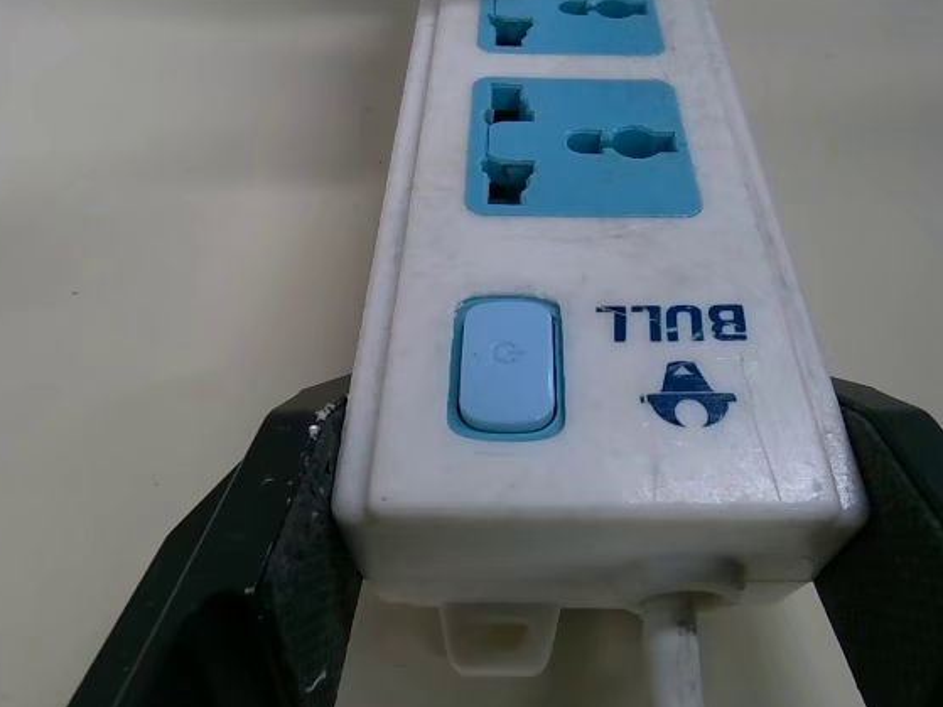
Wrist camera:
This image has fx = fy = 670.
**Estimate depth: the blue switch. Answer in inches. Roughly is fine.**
It's about 3 inches away.

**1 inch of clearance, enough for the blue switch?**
Yes

